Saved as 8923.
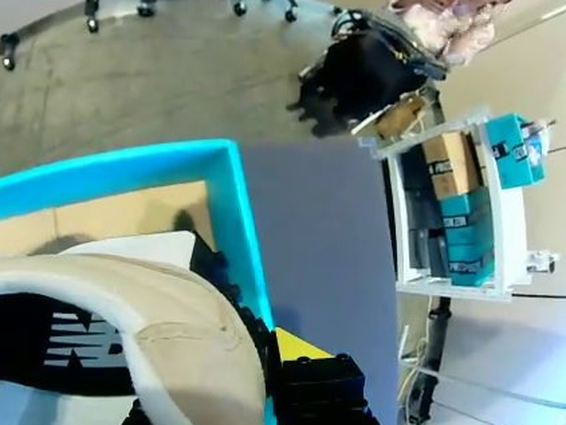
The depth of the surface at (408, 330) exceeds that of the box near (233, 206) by 4 feet.
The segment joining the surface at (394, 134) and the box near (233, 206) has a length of 5 feet.
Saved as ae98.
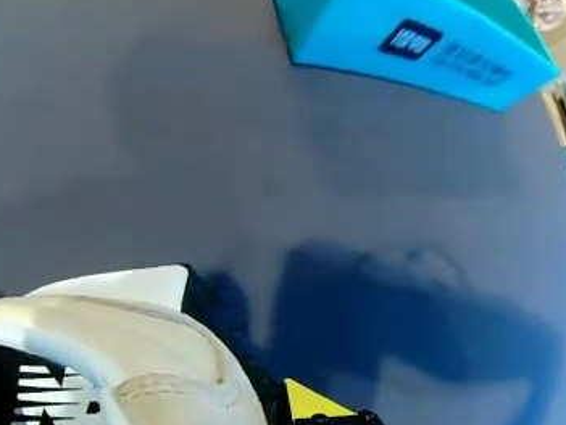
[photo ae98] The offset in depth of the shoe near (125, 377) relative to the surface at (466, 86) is -1 foot.
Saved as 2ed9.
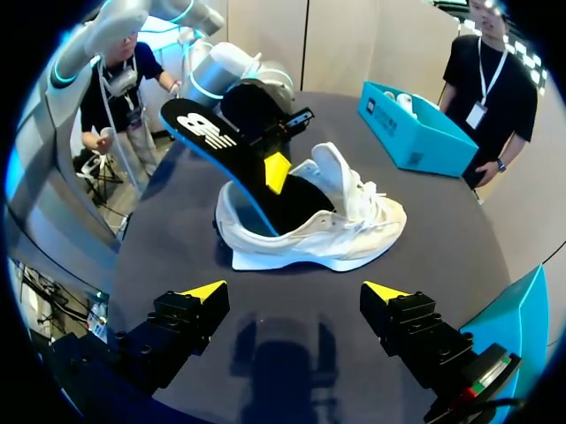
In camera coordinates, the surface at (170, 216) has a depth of 1 foot.
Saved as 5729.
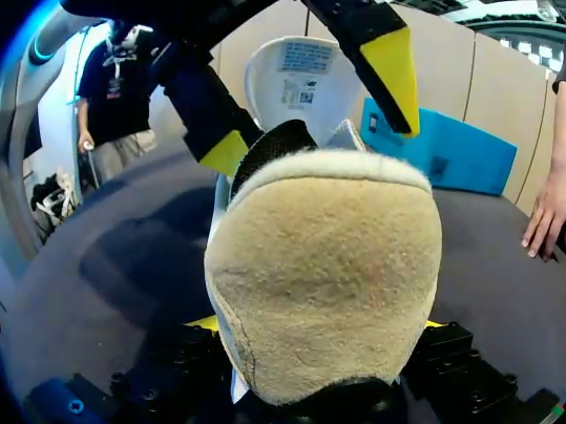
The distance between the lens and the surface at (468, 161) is 1 foot.
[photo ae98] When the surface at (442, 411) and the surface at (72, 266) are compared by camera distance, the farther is the surface at (442, 411).
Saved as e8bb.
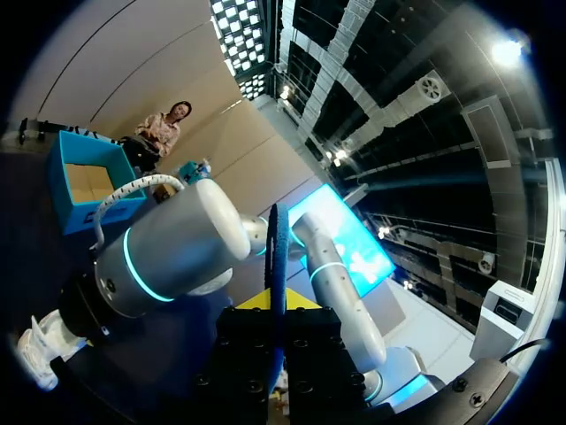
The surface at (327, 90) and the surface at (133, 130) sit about 14 feet from each other.
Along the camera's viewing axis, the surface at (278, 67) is 15 feet out.
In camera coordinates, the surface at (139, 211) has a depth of 2 feet.
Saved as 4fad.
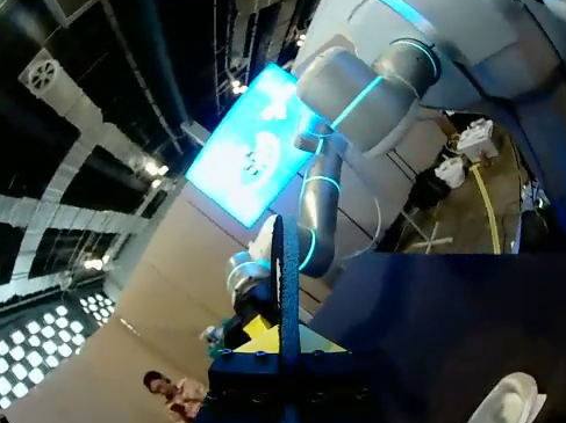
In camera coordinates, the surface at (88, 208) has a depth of 13 feet.
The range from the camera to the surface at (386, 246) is 7 feet.
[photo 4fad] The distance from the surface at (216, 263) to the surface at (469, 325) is 7 feet.
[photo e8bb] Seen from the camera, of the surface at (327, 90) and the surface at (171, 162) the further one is the surface at (327, 90).
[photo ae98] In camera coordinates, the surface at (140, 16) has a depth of 1 foot.
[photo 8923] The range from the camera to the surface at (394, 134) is 5 feet.
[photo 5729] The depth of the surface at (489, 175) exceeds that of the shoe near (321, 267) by 1 foot.
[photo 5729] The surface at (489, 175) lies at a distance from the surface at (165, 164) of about 2 feet.
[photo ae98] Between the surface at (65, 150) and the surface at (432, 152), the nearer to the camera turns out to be the surface at (65, 150).
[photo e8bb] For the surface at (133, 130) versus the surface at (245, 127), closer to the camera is the surface at (133, 130).
